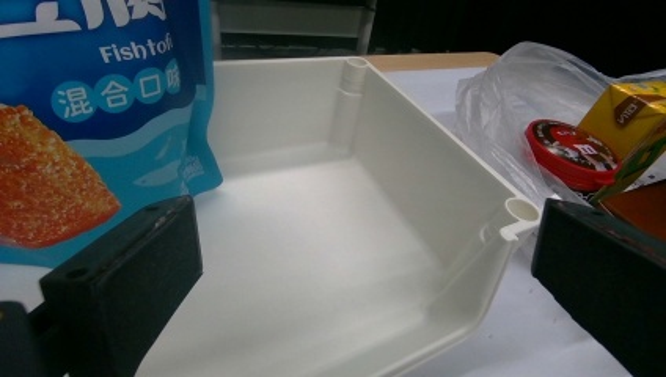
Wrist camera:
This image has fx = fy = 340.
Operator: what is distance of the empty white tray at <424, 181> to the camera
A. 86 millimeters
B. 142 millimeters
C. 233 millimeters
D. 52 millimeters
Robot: C.
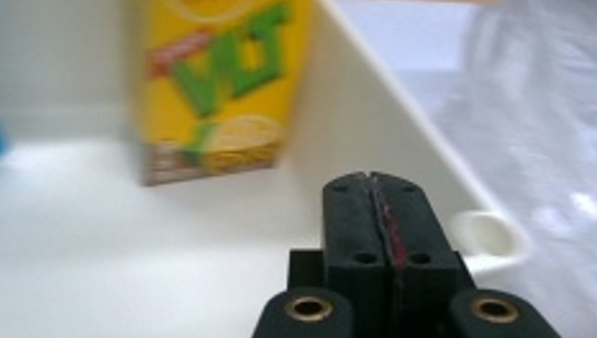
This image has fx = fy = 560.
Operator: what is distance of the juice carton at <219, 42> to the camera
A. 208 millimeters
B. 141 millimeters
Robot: A.
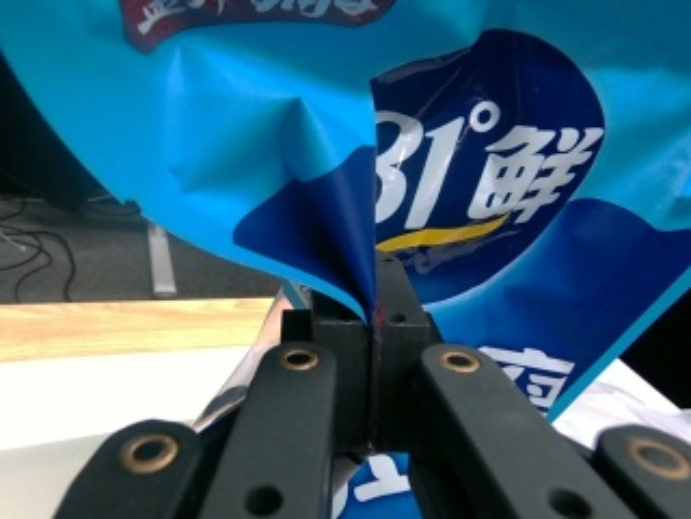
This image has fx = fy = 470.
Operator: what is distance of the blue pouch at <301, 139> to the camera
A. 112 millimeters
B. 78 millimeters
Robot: B.
